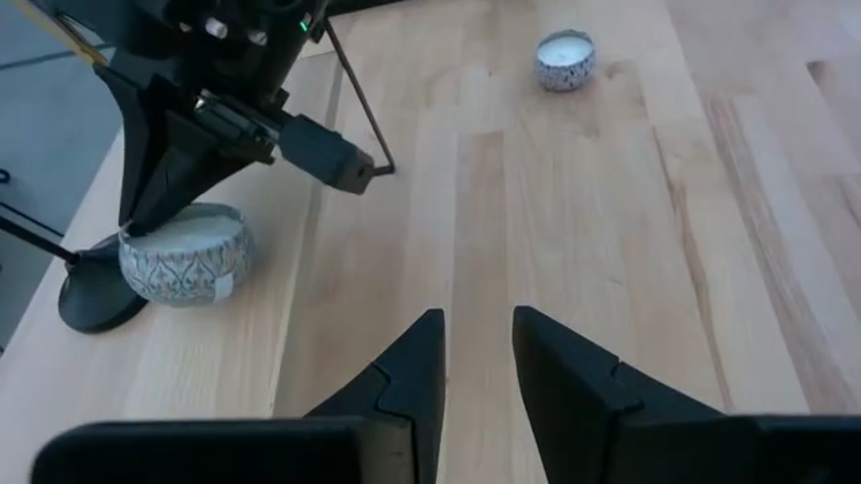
[request] From the jaws, how far left or right is the small patterned tealight tin near <567, 49> (millimeters)?
[reply] Something like 125 mm to the right.
[request] how much further does the gripper need to advance to be level with the small patterned tealight tin near <567, 49>
Measure in millimeters.
[reply] About 393 mm along the axis.
[request] Looking through the wrist camera, do I go up or down to face the small patterned tealight tin near <567, 49> head-on?
[reply] Go up to aim at the small patterned tealight tin near <567, 49>.
